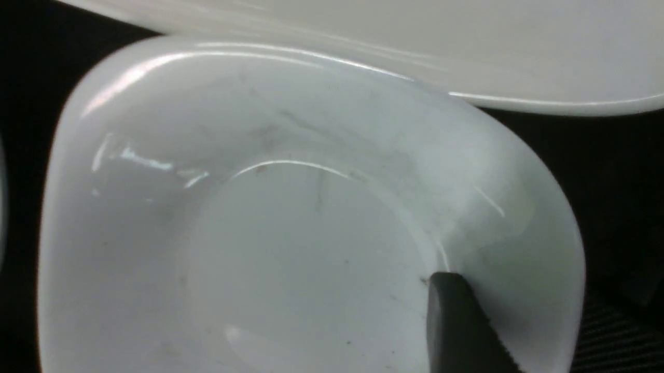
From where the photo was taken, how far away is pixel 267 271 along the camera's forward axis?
0.13m

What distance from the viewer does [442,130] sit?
0.10 meters

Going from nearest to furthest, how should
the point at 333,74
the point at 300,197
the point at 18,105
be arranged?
1. the point at 333,74
2. the point at 300,197
3. the point at 18,105

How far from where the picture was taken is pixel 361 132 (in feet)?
0.35

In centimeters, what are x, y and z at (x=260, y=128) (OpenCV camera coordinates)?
(-1.8, -1.6, 11.5)

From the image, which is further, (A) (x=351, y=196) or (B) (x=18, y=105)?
(B) (x=18, y=105)

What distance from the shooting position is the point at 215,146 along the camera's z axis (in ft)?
0.39

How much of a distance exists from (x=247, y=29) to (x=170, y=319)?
86 mm

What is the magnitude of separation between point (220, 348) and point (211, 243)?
3.4 cm

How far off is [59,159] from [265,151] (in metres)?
0.05

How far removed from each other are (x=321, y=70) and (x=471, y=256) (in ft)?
0.19

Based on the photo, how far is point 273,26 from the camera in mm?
113

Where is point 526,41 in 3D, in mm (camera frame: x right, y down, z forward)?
(41, -32, 101)

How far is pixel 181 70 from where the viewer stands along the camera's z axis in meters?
0.11

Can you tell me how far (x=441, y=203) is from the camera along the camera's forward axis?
0.11 m

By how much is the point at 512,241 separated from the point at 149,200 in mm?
93

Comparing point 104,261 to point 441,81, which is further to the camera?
point 104,261

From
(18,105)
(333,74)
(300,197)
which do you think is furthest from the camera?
(18,105)

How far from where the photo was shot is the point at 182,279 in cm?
13.8

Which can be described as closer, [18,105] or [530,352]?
[530,352]

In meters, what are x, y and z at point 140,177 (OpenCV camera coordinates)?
(-0.051, -0.004, 0.123)

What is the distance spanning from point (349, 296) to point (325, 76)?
0.198 ft

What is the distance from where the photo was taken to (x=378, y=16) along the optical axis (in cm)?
11.0
